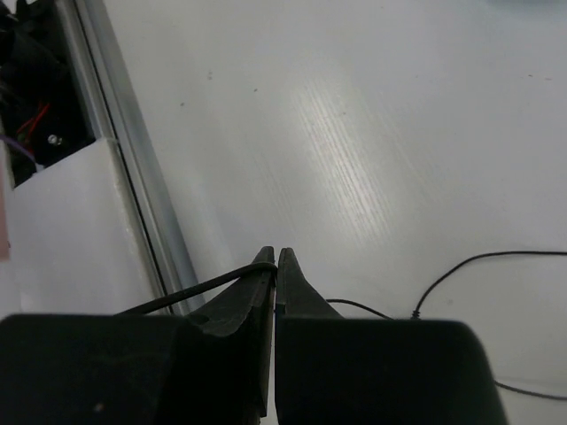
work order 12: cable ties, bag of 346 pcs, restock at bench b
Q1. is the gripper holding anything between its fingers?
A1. a thin black cable, it seems

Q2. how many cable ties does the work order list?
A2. the work order lists 346 pcs of cable ties.

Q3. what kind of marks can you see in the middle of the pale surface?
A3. there are faint, pale parallel streaks running diagonally across it.

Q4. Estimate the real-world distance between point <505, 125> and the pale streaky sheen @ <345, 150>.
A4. 13.3 cm

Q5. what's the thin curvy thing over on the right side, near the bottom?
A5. a black cable

